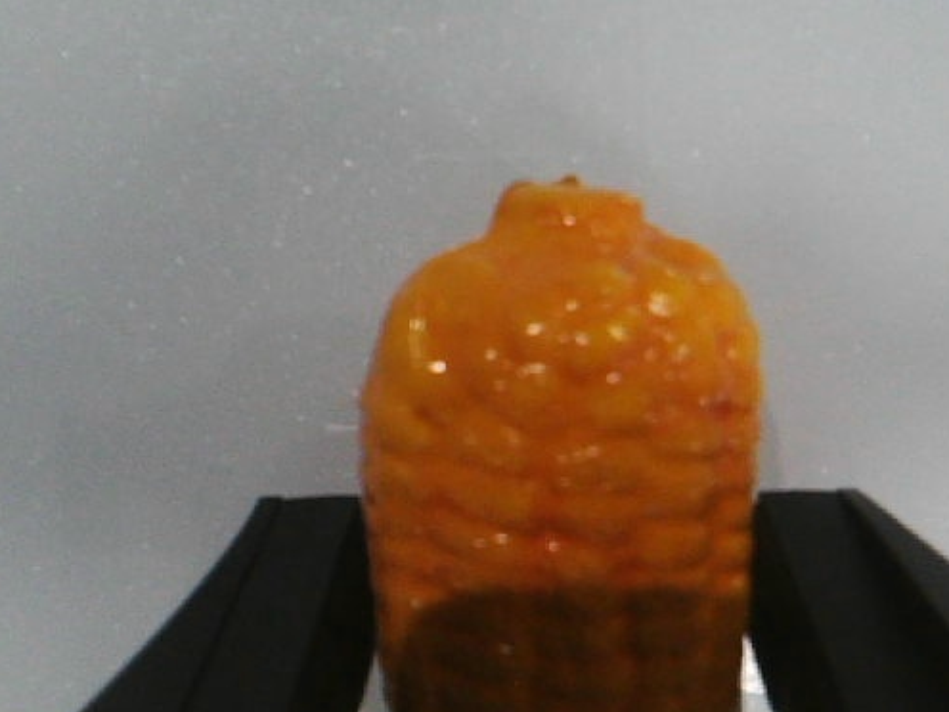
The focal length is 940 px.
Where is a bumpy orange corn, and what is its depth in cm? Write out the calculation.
Pixel: (565, 391)
Edge pixels: (366, 486), (750, 486)
Span in the image = 750 - 366 = 384 px
True span ≈ 4.0 cm
Distance from the camera = focal length × true span / span in the image = 940 × 4.0 / 384 = 9.8 cm
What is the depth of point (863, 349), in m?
0.13
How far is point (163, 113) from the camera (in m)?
0.13
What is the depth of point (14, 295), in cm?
13.3
